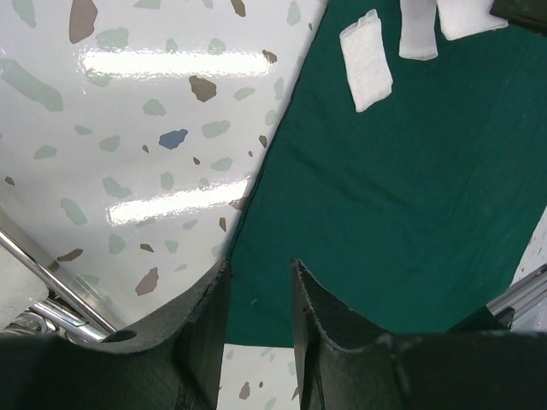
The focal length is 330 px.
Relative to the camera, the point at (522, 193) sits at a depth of 53.8 cm.
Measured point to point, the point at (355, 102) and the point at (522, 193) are 42.3 cm apart.
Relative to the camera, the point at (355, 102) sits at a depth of 28.6 cm.
